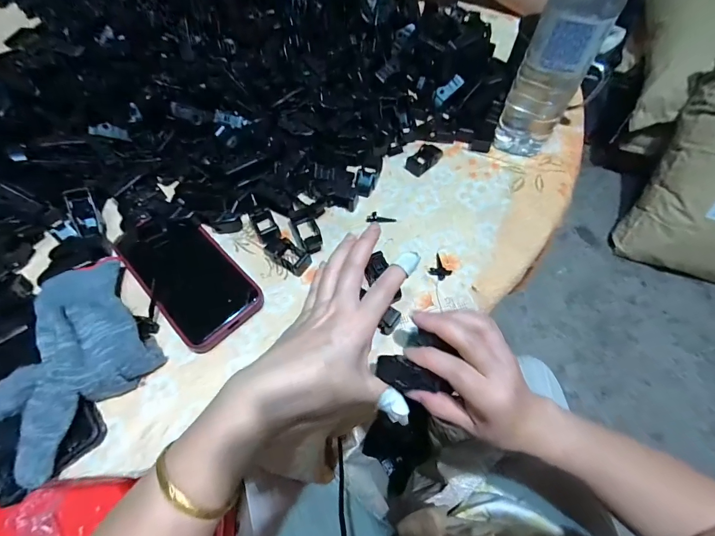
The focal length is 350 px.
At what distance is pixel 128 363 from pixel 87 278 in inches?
4.01

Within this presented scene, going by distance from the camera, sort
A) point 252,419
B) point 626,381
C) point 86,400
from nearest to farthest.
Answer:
point 252,419
point 86,400
point 626,381

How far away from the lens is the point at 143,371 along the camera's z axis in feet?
0.953

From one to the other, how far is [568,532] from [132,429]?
19.56 inches

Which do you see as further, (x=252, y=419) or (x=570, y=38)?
(x=570, y=38)

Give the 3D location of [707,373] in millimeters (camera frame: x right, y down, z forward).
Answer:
(1132, 341, 1147)

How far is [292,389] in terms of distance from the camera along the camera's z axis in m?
0.224

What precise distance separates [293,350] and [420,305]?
0.140 metres

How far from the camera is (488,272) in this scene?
35.1 centimetres

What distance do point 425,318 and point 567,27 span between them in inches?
11.59

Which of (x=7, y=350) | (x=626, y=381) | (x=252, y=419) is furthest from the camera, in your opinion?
(x=626, y=381)

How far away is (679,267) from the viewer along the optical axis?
1271mm

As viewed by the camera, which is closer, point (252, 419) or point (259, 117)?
point (252, 419)

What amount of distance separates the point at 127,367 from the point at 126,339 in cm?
2.2

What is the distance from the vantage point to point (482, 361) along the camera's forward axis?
0.259 m

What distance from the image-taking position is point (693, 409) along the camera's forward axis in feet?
3.469

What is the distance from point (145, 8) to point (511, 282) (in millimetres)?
504

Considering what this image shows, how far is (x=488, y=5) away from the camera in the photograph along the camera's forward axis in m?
0.600

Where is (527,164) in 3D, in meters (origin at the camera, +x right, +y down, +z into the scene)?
(0.206, -0.125, 0.429)

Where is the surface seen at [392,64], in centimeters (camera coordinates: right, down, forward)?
(4.5, -26.6, 46.3)

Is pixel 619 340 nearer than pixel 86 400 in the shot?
No

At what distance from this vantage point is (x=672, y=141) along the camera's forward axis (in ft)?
4.111

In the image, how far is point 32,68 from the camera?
1.273 ft
